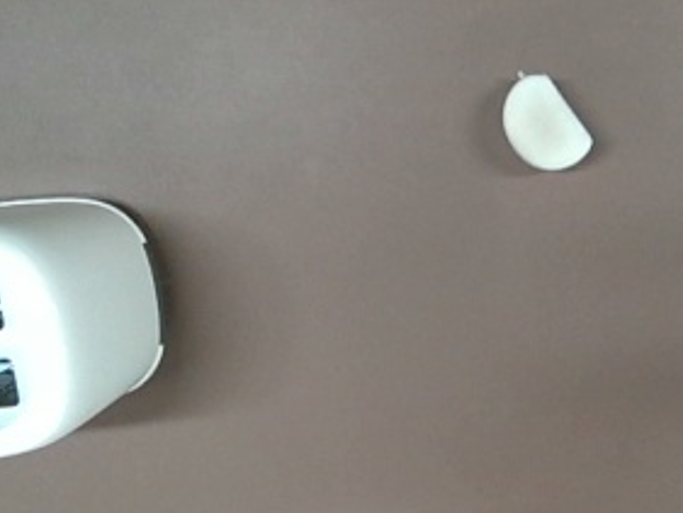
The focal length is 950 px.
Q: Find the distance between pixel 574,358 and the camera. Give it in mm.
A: 635 mm.
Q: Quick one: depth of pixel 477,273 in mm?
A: 636 mm.
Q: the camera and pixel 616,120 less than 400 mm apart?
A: No.
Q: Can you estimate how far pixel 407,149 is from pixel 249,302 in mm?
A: 150 mm.
